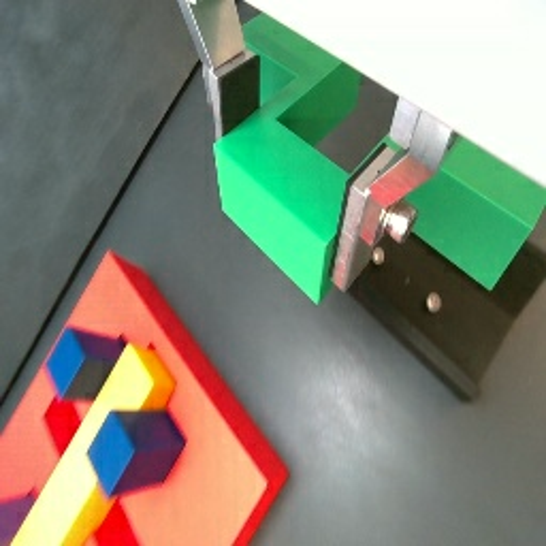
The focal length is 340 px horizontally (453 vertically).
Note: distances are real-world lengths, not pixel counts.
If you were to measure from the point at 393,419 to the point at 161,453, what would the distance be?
0.17 metres

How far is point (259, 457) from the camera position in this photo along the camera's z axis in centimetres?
25.0

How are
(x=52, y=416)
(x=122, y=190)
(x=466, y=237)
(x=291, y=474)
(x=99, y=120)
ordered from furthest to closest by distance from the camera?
(x=122, y=190), (x=99, y=120), (x=52, y=416), (x=291, y=474), (x=466, y=237)

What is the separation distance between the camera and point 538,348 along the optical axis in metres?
0.23

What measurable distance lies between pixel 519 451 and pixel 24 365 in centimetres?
52.2

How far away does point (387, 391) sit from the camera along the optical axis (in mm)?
263

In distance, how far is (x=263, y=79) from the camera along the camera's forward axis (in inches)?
7.87

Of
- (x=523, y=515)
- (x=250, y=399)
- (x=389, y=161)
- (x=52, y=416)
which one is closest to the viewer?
(x=389, y=161)

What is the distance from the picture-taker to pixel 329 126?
7.90 inches

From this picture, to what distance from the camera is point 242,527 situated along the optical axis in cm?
23.2

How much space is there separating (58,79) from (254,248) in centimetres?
26.9

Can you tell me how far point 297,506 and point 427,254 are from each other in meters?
0.18

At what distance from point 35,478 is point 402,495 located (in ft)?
1.05

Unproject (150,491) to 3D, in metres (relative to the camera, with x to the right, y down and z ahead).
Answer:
(-0.091, 0.128, 0.261)

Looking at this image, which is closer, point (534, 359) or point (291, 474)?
point (534, 359)

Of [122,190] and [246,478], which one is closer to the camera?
[246,478]

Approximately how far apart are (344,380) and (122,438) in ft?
0.56

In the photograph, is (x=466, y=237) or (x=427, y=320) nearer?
(x=466, y=237)

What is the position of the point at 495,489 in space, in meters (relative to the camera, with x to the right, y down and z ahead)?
(0.156, 0.109, 0.225)

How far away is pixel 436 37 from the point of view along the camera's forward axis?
6.1cm

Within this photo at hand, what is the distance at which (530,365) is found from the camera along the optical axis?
0.762 ft

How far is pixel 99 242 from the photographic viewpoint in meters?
0.42

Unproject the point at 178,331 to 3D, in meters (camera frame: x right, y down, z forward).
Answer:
(-0.083, 0.040, 0.315)
